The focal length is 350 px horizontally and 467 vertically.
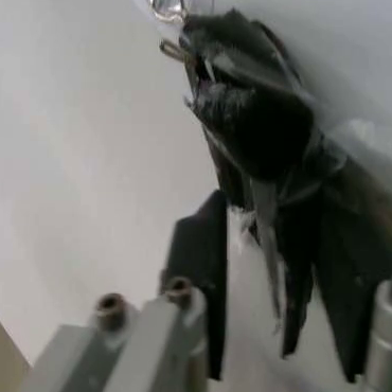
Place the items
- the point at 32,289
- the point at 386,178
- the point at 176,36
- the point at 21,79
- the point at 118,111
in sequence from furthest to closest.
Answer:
1. the point at 32,289
2. the point at 21,79
3. the point at 118,111
4. the point at 176,36
5. the point at 386,178

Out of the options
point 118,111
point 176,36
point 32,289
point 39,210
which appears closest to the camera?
point 176,36

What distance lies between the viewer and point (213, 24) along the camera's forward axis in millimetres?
119

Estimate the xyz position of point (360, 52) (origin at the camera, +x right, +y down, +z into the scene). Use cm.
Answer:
(5.3, -3.5, 10.7)

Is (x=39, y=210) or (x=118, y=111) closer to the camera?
(x=118, y=111)

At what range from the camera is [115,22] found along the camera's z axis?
176 mm

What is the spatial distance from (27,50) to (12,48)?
2.0cm

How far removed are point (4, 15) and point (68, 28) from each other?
0.069 metres

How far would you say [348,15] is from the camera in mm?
106

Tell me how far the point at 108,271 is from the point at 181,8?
20.1 cm

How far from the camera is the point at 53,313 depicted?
0.469 metres

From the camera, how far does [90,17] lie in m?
0.186

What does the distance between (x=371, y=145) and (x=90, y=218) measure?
225 mm

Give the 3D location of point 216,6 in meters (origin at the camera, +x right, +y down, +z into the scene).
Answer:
(0.008, -0.057, 0.139)

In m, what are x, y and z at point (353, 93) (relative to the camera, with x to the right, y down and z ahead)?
(0.054, -0.026, 0.114)

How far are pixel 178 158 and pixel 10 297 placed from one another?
517mm

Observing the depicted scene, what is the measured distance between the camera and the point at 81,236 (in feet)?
1.017

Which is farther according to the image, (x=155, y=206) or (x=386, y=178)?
(x=155, y=206)

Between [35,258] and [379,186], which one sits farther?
[35,258]

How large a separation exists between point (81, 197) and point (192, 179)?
128 millimetres

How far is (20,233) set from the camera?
0.416m

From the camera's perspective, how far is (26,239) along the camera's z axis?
412 millimetres

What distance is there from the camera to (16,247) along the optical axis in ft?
1.477
